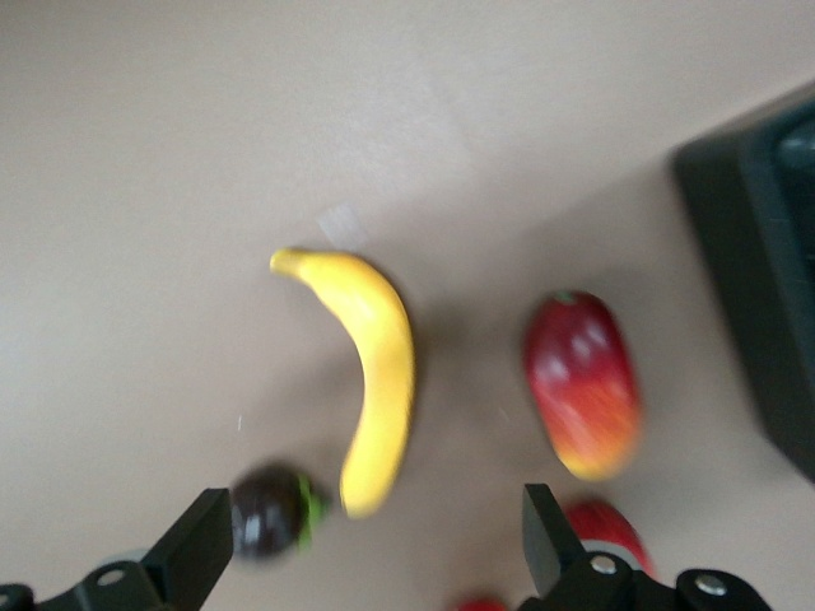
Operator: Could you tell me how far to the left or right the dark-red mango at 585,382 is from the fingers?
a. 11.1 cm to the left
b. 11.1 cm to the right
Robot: b
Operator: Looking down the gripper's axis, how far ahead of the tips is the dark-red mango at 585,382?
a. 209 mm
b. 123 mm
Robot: b
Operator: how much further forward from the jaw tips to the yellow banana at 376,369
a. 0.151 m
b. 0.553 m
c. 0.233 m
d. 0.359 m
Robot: a
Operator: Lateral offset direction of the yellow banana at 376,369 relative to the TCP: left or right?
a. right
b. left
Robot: b
